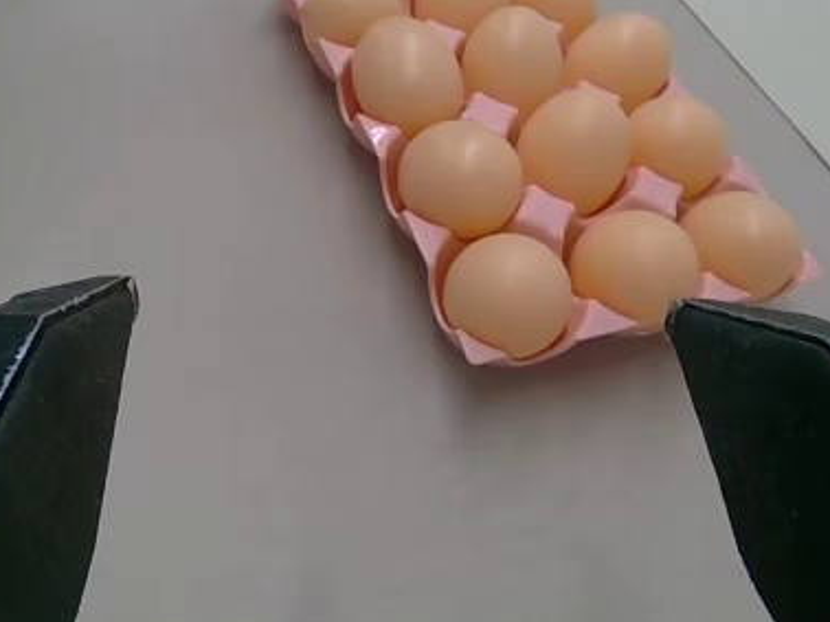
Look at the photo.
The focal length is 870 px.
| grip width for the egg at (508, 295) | 38 mm |
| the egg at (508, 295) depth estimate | 253 mm |
